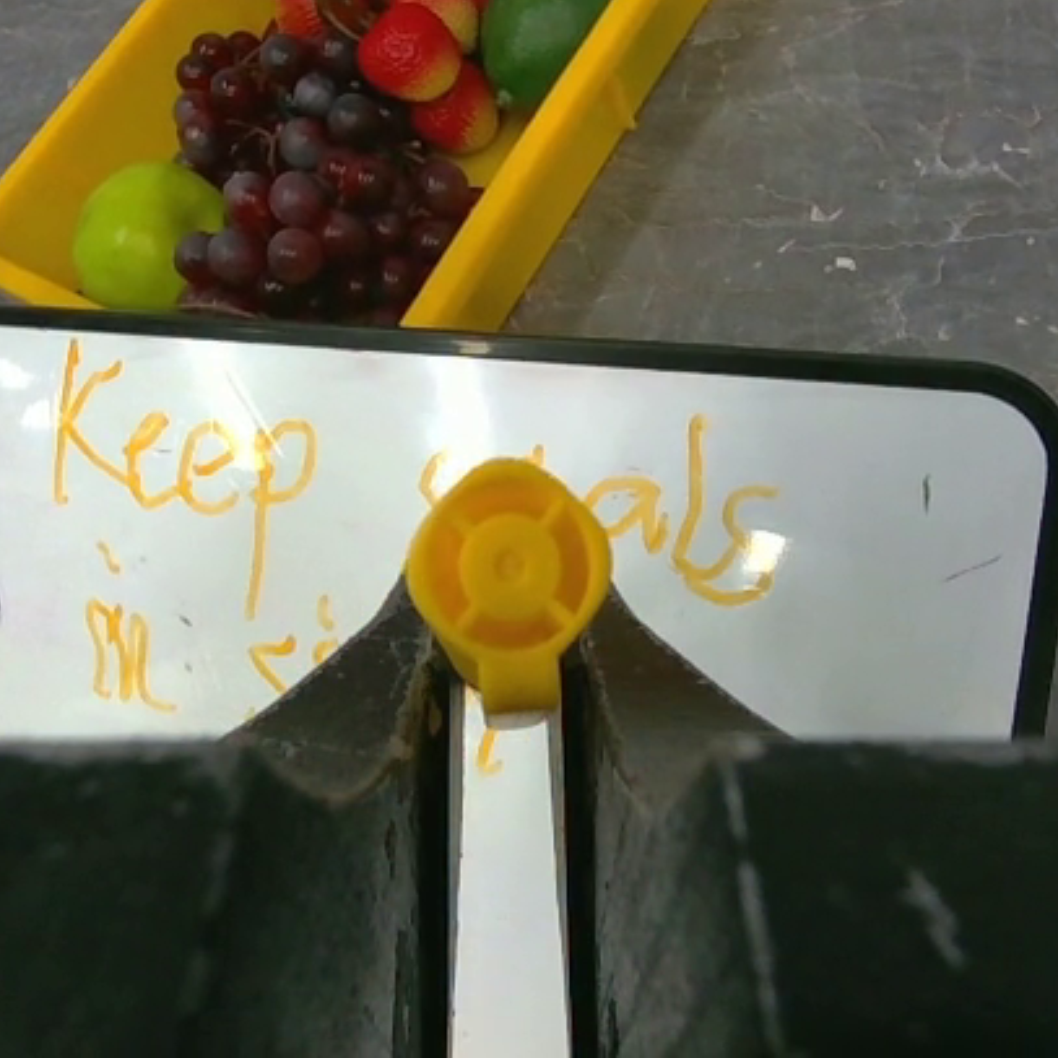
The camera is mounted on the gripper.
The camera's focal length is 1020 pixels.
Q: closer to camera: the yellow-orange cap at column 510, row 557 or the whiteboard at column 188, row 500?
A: yellow-orange cap
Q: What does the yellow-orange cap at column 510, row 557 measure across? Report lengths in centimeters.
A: 1.7
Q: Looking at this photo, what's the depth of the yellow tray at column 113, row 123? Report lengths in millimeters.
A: 475
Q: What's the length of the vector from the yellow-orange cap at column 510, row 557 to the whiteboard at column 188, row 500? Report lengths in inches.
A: 7.9
